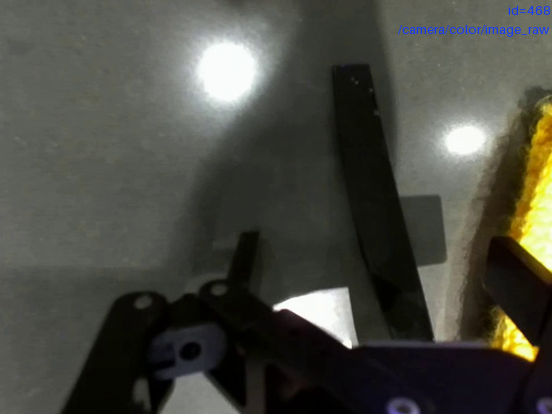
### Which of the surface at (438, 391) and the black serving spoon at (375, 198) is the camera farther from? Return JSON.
{"answer": "black serving spoon at (375, 198)"}

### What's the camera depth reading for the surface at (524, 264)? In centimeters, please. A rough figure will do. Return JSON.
{"answer_cm": 13}

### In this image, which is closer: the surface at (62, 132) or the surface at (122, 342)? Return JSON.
{"answer": "surface at (122, 342)"}

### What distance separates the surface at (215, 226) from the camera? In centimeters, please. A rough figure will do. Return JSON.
{"answer_cm": 16}

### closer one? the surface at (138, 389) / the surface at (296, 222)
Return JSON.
{"answer": "surface at (138, 389)"}

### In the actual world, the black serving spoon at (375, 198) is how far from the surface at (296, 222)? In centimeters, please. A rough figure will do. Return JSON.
{"answer_cm": 3}

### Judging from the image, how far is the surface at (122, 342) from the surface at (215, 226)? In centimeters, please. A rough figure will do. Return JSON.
{"answer_cm": 7}

